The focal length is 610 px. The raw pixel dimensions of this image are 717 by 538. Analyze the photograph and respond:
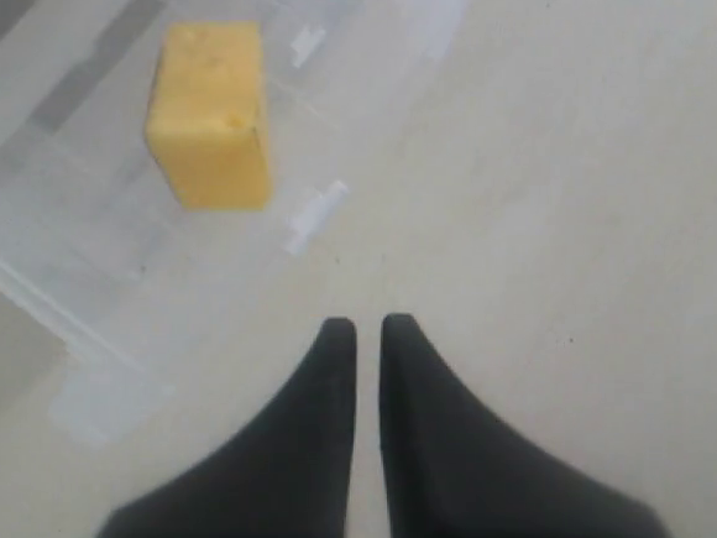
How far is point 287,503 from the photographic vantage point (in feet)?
0.207

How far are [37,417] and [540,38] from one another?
392mm

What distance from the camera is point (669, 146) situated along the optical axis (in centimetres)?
36.5

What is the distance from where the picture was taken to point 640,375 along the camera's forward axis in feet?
1.136

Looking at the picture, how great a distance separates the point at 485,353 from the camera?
357 mm

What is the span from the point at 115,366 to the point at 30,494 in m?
0.087

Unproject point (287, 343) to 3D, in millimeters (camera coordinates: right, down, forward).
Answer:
(-43, 45, 371)

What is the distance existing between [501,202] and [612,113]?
8.8 centimetres

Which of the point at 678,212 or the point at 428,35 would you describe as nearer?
the point at 678,212

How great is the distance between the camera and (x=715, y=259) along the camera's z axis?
35.2 centimetres

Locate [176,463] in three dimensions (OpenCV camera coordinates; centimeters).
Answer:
(-10.7, 11.4, 36.6)

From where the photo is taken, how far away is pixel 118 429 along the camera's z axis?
1.226 feet

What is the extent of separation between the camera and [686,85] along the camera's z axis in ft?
1.214

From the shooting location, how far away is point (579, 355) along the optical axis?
0.352 meters

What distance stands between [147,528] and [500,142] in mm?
352

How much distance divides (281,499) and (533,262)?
0.321 metres

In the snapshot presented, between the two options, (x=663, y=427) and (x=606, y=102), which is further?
(x=606, y=102)

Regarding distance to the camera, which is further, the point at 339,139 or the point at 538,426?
the point at 339,139

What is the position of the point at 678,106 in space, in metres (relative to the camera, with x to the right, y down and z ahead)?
(0.194, -0.099, 0.369)

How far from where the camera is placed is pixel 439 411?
0.088 metres

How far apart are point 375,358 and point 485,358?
2.53 inches
